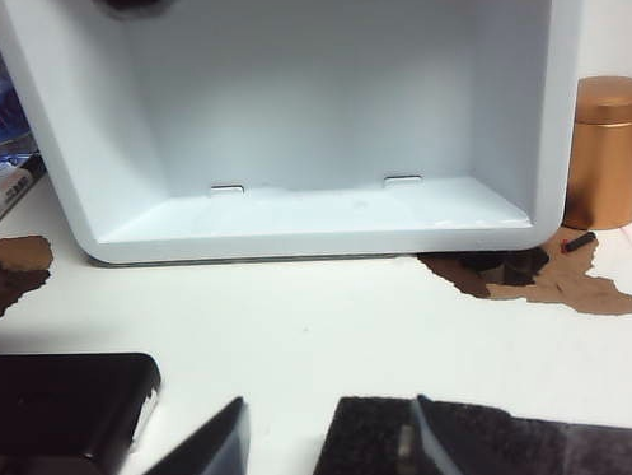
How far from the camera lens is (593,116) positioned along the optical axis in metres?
0.265

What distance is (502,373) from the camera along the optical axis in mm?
223

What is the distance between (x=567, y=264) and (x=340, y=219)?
0.111 meters

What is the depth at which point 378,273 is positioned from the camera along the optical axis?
0.282 metres

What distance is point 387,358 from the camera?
0.775 ft

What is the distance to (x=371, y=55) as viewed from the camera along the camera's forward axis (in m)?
0.268

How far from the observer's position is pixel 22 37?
0.860ft

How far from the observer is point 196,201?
325mm

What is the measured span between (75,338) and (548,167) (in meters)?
0.228

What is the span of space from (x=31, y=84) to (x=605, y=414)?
10.90 inches

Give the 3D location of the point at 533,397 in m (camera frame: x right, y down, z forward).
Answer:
(0.080, 0.059, 0.211)

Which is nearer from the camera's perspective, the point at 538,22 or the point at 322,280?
the point at 538,22

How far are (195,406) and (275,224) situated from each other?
0.106 meters

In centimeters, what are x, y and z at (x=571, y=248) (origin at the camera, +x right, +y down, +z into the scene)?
(12.4, 0.6, 28.1)

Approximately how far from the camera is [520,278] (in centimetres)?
26.9

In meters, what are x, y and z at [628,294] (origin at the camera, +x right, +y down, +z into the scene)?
(0.136, 0.025, 0.251)

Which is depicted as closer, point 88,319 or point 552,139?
point 552,139

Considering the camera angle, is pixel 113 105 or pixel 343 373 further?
pixel 113 105

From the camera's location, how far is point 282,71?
0.908 ft

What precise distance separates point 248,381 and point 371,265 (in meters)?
0.088

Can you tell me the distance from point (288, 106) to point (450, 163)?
0.087 m
